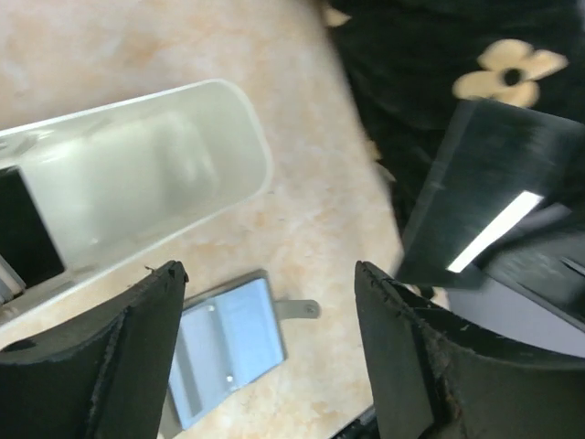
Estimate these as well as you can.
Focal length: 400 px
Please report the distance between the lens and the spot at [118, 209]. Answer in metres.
About 0.33 m.
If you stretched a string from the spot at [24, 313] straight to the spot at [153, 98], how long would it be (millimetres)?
About 166 mm.
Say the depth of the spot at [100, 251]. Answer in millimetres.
About 313 mm.
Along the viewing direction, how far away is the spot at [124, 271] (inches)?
About 13 in.
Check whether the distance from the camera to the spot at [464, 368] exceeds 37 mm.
Yes.
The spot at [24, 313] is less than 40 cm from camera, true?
Yes.
